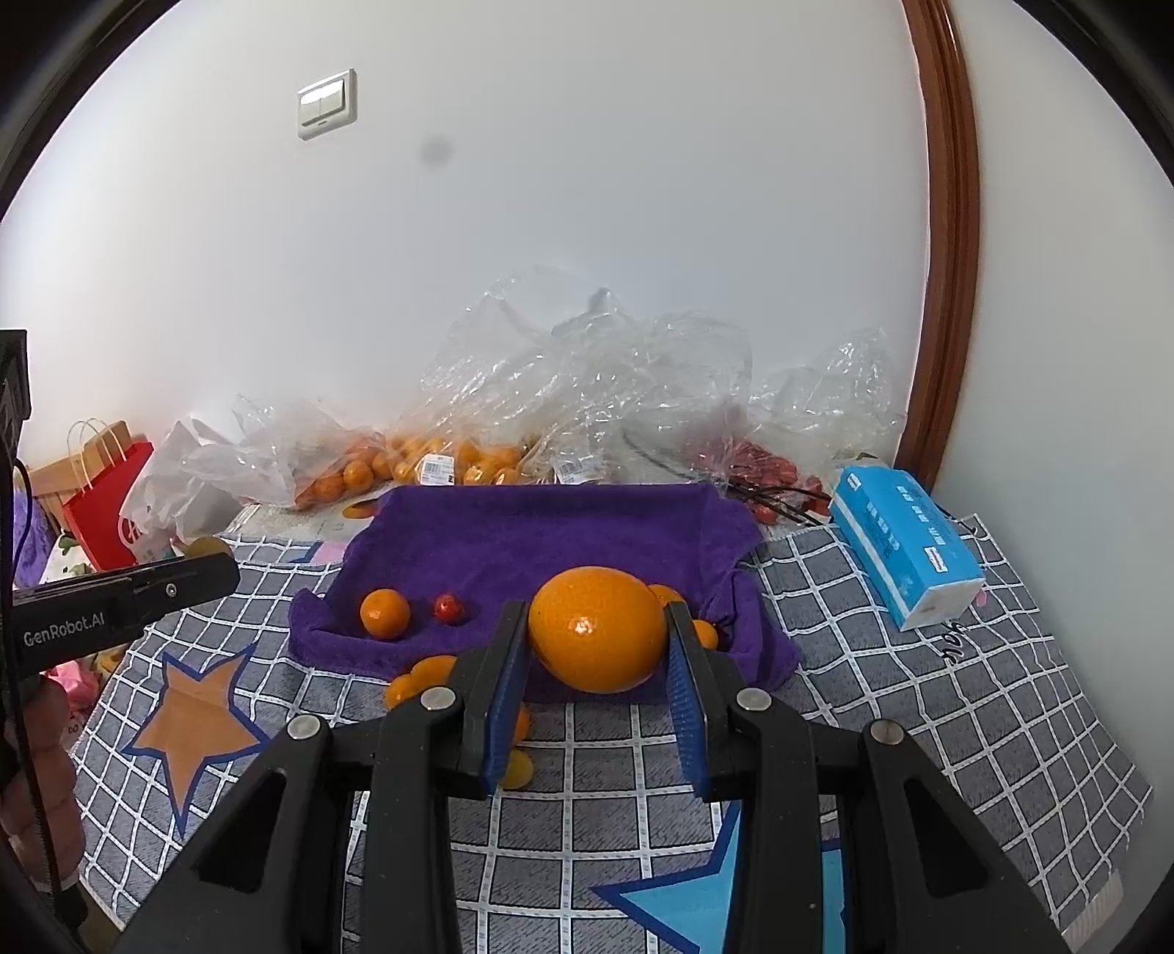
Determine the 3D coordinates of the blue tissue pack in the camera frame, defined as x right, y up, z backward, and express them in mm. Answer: (247, -45, -287)
